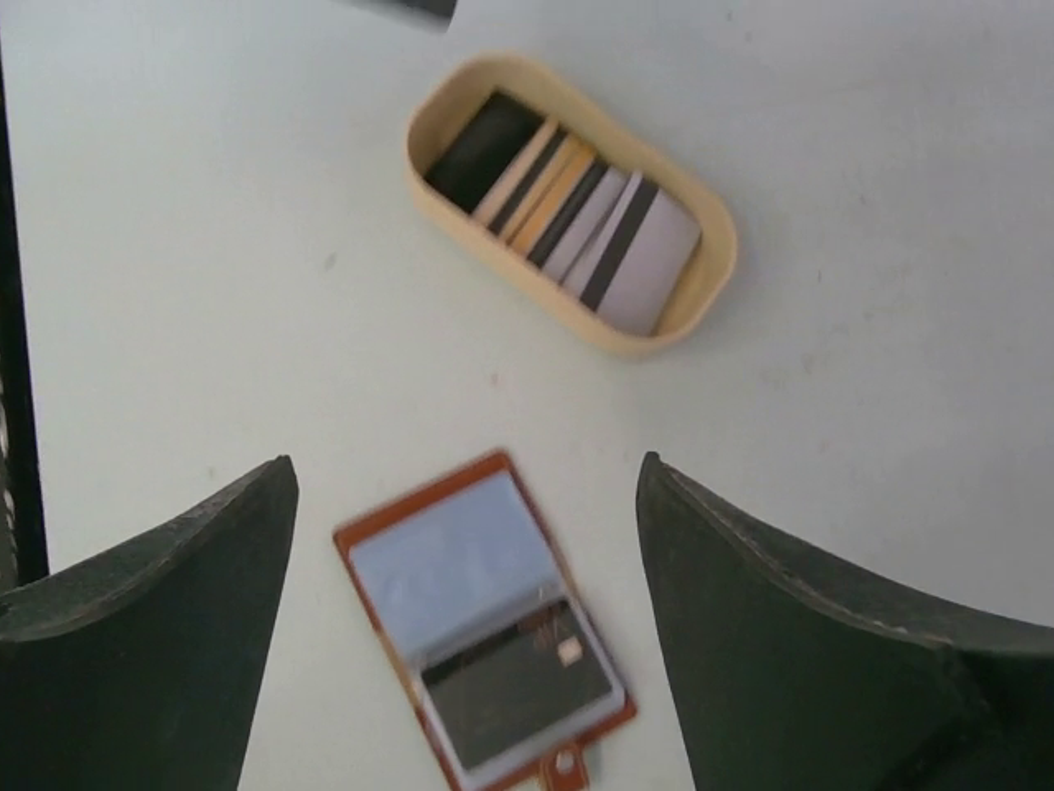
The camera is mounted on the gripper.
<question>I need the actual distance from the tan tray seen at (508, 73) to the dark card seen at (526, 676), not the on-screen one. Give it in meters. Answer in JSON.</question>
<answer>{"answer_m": 0.329}</answer>
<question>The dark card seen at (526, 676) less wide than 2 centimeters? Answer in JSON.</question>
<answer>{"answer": false}</answer>
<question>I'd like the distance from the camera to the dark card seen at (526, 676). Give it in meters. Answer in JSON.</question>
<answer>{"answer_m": 0.359}</answer>
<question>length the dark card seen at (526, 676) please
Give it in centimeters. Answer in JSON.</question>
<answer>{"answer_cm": 8.5}</answer>
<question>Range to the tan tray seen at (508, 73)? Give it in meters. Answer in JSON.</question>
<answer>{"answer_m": 0.403}</answer>
